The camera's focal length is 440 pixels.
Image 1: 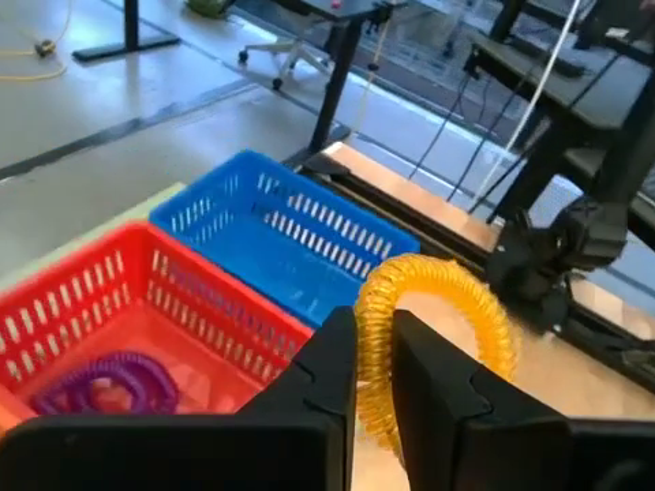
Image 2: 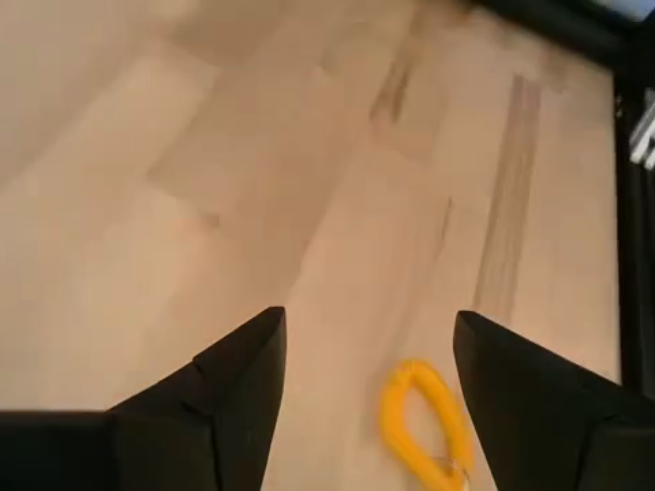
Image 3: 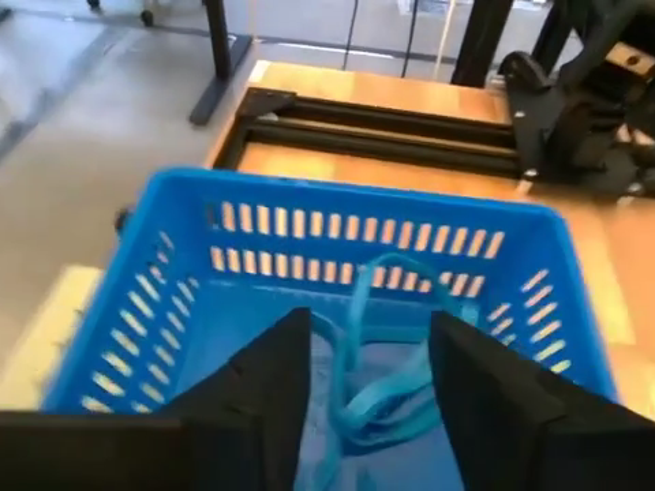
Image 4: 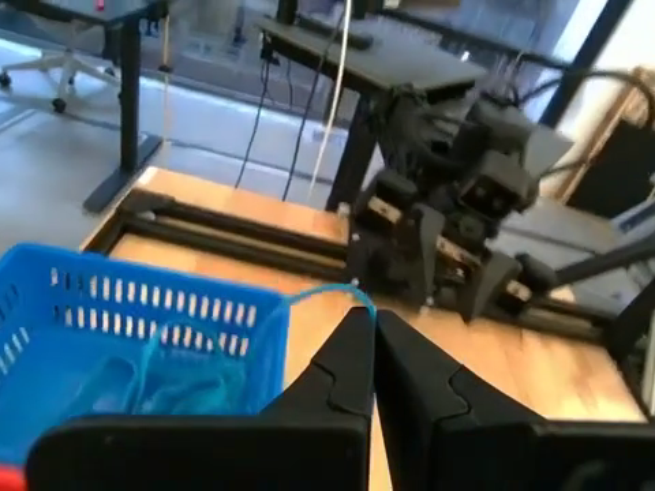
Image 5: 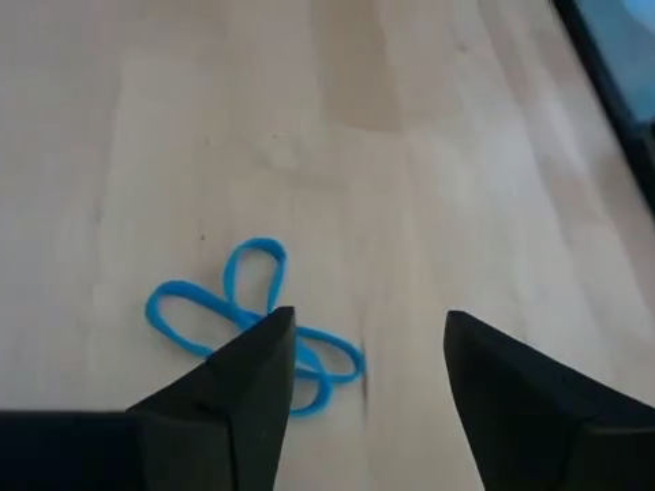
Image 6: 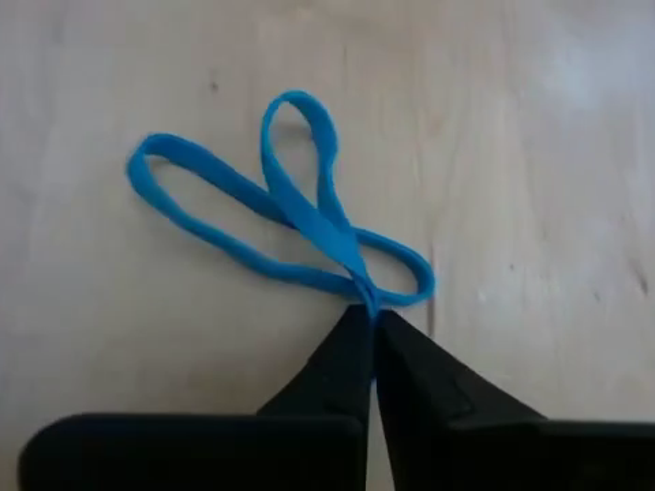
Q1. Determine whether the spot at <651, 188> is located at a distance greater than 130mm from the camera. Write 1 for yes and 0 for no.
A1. 1

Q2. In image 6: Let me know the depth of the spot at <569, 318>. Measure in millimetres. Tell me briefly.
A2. Looks like 138mm.

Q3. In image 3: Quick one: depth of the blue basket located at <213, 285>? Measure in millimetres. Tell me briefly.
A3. Close to 181mm.

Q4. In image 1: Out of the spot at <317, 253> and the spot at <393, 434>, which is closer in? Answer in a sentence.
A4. The nearer one is the spot at <393, 434>.

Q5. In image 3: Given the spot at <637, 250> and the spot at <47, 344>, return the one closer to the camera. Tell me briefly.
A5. The spot at <47, 344>, it seems.

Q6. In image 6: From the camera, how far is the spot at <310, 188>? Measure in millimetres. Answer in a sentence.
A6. It's roughly 116mm from the lens.

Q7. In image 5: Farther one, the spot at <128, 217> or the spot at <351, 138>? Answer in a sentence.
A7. The spot at <351, 138> is deeper.

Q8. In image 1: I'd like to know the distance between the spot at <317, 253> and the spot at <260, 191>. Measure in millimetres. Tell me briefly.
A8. Close to 65mm.

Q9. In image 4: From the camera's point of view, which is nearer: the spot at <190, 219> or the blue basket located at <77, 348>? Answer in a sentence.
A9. The blue basket located at <77, 348> is closer.

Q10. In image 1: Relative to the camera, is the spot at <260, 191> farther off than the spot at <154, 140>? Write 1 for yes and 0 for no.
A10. 0

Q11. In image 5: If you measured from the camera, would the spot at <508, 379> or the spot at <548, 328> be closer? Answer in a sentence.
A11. It looks like the spot at <508, 379> is nearer.

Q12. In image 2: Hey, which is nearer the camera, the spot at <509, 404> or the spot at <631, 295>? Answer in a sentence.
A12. The spot at <509, 404> is closest.

